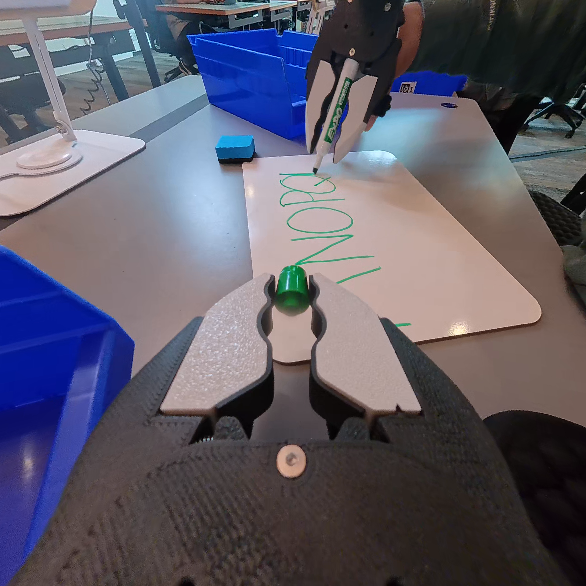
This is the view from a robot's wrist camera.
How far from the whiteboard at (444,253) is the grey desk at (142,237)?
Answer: 0.304 m
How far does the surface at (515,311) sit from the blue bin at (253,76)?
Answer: 0.472 m
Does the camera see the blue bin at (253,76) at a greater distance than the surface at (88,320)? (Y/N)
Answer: Y
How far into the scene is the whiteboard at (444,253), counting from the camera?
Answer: 0.242 m
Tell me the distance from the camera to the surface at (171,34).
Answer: 2.932 m
